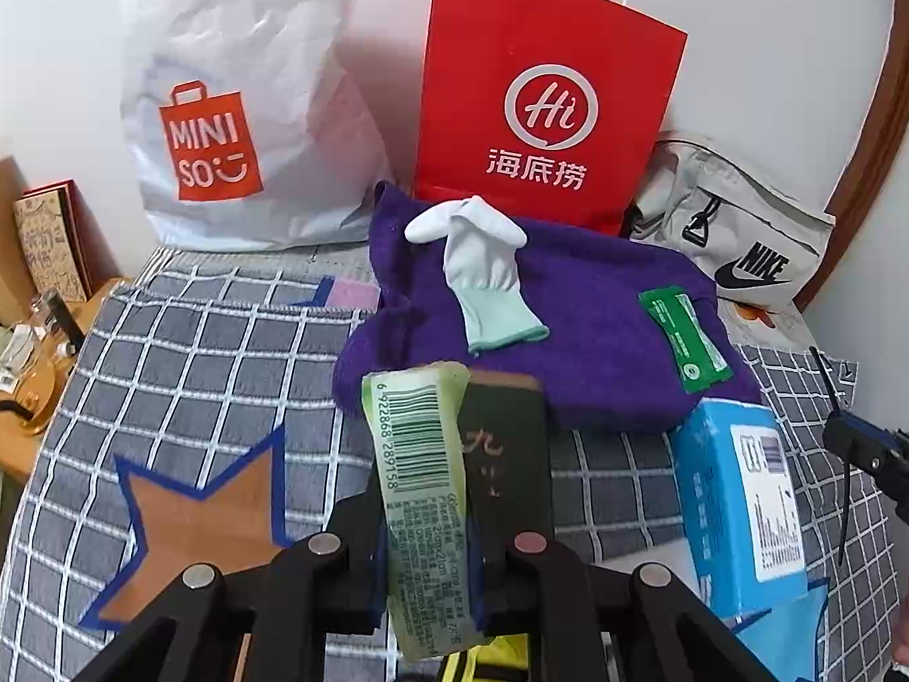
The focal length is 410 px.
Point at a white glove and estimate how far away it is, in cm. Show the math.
Pixel: (484, 241)
Edges: (446, 201), (523, 340)
Size in the image = sqrt((523 - 446)^2 + (340 - 201)^2) = 159 px
Actual size ≈ 12.5 cm
Depth = focal length * actual size / size in the image = 410 * 12.5 / 159 = 32.2 cm
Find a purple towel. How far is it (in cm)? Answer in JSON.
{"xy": [603, 365], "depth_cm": 32.2}
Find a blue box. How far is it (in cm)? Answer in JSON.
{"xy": [732, 477], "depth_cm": 20.7}
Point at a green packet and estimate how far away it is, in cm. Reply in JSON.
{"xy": [699, 362], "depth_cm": 32.7}
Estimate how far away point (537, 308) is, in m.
0.353
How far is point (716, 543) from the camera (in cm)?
19.8
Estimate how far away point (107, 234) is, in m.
0.519
